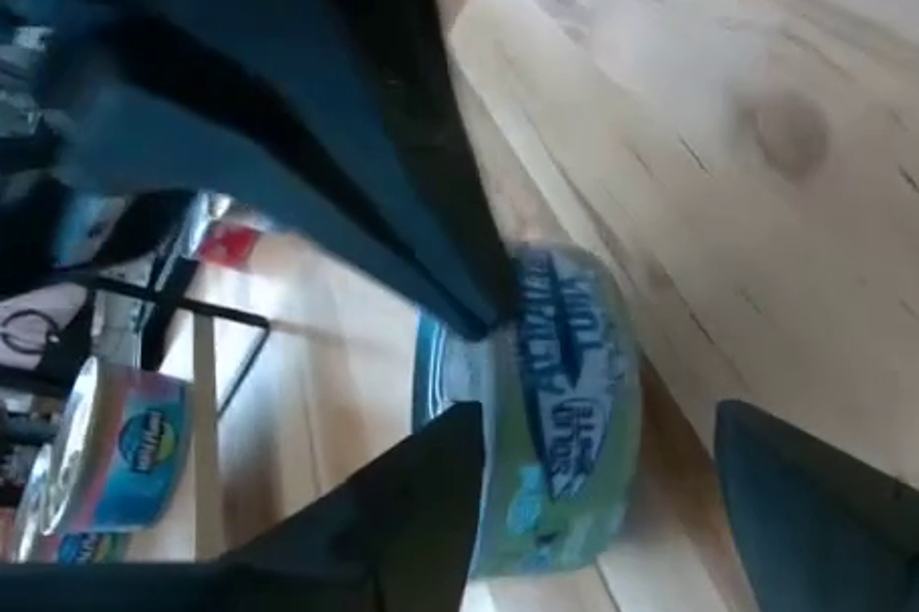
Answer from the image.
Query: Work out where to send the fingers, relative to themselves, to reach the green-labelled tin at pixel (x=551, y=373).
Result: 1.0 cm left, then 0.2 cm up, then 2.0 cm forward.
